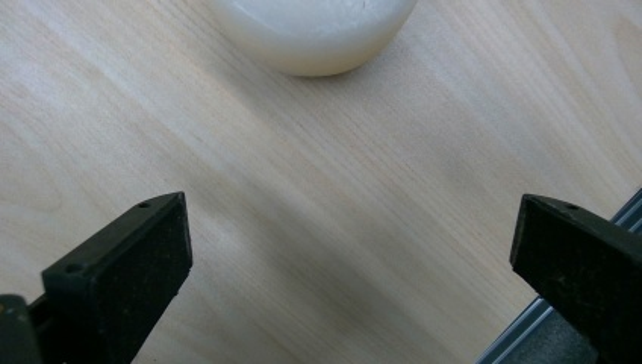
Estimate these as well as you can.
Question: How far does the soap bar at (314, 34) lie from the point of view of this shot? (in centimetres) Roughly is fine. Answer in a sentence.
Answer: Measured from the camera, the soap bar at (314, 34) is 8 cm away.

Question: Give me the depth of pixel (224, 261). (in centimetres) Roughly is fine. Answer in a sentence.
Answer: In this image, the depth of pixel (224, 261) is roughly 13 cm.

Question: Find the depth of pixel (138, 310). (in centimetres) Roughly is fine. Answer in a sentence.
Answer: Relative to the camera, pixel (138, 310) sits at a depth of 7 cm.

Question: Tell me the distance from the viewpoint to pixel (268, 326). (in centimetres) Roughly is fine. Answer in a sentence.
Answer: From where the picture was taken, pixel (268, 326) is about 13 cm away.

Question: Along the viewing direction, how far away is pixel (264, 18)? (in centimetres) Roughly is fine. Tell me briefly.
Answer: The distance between the lens and pixel (264, 18) is 8 cm.

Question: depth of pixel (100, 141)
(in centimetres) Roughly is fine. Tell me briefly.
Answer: In camera coordinates, pixel (100, 141) has a depth of 12 cm.

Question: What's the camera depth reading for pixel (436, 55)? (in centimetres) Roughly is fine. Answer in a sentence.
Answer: The distance between the camera and pixel (436, 55) comes out to 12 cm.

